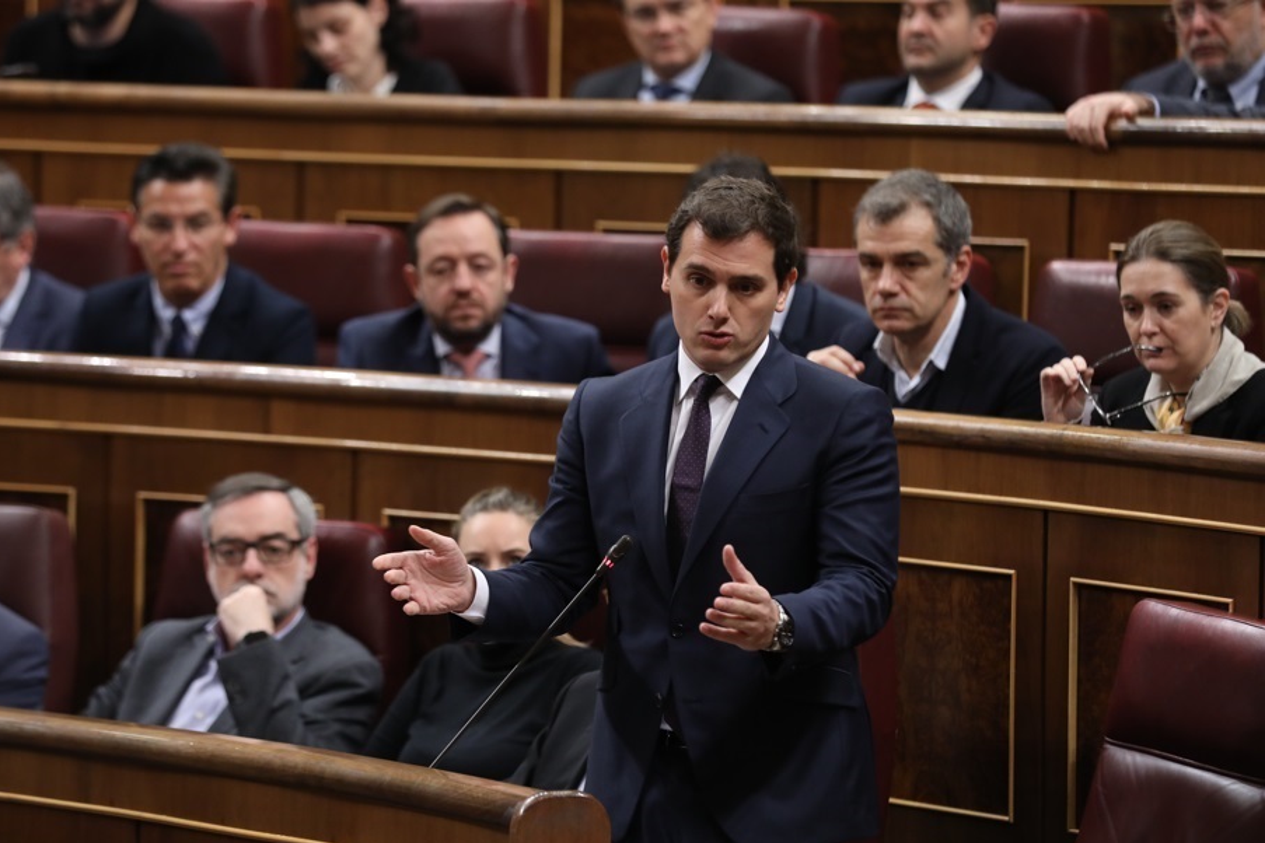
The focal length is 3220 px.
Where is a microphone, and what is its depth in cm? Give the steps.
Pixel: (541, 640)
Endpoints: (429, 766), (629, 539)
Apparent size = √((629 − 429)² + (766 − 539)²) = 303 px
Physical size ≈ 35.8 cm
Depth = focal length × physical size / apparent size = 3220 × 35.8 / 303 = 380.4 cm
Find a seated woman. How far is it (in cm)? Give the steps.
Pixel: (482, 665)
Endpoints: (455, 772), (526, 496)
Apparent size = √((526 − 455)² + (772 − 496)²) = 285 px
Physical size ≈ 41.5 cm
Depth = focal length × physical size / apparent size = 3220 × 41.5 / 285 = 468.9 cm
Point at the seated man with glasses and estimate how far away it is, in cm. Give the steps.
Pixel: (251, 637)
Endpoints: (237, 734), (271, 476)
Apparent size = √((271 − 237)² + (734 − 476)²) = 260 px
Physical size ≈ 40.2 cm
Depth = focal length × physical size / apparent size = 3220 × 40.2 / 260 = 497.9 cm
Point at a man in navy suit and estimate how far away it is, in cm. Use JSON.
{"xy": [713, 579], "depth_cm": 387.0}
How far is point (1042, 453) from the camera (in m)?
4.585
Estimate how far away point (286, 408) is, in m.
5.268
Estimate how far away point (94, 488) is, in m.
5.413
